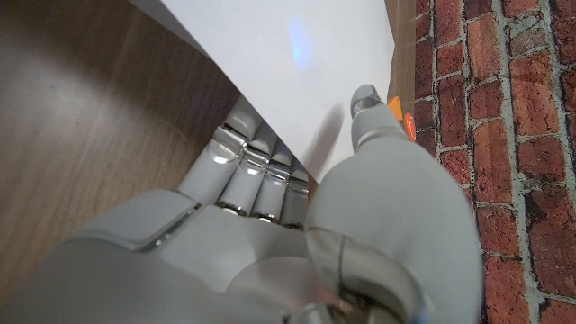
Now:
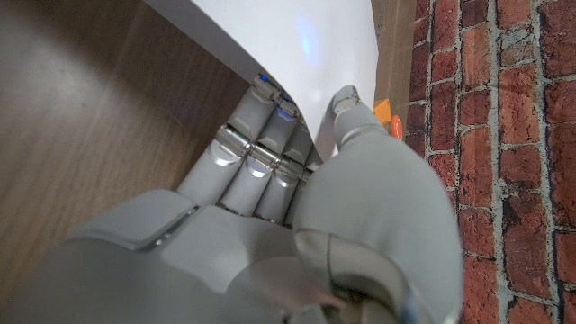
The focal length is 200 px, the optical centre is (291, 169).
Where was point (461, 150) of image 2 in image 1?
[474, 145]
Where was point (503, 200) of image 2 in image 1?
[525, 195]
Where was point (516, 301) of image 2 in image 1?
[548, 304]
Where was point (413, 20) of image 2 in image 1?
[414, 16]
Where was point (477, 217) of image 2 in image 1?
[497, 214]
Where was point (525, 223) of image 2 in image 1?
[551, 219]
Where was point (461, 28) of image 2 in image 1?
[465, 20]
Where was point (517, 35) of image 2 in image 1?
[525, 22]
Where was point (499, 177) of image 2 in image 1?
[519, 171]
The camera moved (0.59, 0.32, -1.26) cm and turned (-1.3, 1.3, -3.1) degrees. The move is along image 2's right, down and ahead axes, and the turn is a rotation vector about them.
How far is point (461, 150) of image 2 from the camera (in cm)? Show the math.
In image 1: (474, 145)
Lens distortion: small
Without the rotation = (474, 145) rotated by (1.3, -1.3, 3.1) degrees = (467, 151)
Parallax in x = 467 - 461 = 6 px, too small to triangulate
Estimated depth: about 50.7 cm
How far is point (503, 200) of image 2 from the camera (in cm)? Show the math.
In image 1: (525, 195)
Lens distortion: small
Without the rotation = (525, 195) rotated by (1.3, -1.3, 3.1) degrees = (512, 202)
Parallax in x = 512 - 503 = 9 px, too small to triangulate
Estimated depth: about 43.7 cm
